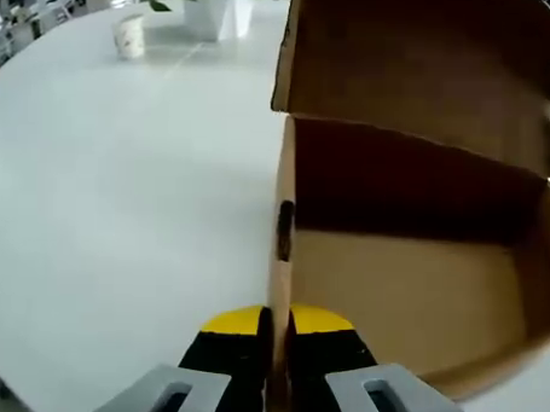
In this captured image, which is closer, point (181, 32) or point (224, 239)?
point (224, 239)

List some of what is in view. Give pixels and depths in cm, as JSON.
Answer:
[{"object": "brown cardboard shoe box", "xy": [427, 303], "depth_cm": 17.2}, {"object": "white table", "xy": [88, 207], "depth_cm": 19.8}, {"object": "small cup", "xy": [129, 35], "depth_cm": 33.2}]

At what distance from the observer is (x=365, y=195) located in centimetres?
19.7

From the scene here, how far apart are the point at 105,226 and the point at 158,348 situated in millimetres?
115

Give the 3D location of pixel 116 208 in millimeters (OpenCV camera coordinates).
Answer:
(-144, 4, 202)

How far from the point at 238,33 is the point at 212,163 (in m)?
0.36

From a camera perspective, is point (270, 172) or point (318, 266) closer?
point (318, 266)

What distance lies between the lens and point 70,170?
22.0 centimetres

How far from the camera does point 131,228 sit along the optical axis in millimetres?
193

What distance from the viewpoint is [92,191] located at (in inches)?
8.20

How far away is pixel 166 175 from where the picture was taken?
22.6 cm

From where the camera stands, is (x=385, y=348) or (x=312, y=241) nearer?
(x=385, y=348)

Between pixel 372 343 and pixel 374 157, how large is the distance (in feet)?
0.43

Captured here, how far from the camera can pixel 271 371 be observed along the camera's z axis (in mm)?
80

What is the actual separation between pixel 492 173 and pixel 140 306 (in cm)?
31.2

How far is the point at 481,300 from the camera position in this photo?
17.3 centimetres

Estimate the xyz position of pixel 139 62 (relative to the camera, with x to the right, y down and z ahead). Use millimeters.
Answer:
(-251, -260, 367)

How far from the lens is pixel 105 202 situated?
0.20 metres
